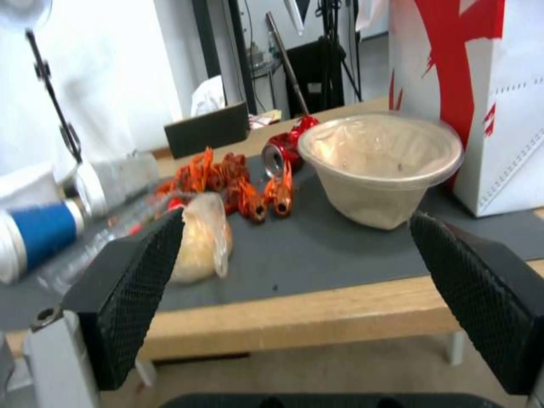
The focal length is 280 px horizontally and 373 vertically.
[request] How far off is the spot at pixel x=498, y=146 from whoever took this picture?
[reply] 25.4 centimeters.
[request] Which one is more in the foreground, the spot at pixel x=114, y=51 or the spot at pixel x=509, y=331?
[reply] The spot at pixel x=509, y=331.
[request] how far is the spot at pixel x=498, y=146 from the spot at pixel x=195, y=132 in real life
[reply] 69.1 centimeters.
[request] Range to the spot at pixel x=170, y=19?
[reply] 88.4 centimeters.
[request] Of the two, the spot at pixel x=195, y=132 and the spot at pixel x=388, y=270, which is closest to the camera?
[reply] The spot at pixel x=388, y=270.
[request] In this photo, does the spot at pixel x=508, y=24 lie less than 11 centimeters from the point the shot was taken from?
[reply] No.
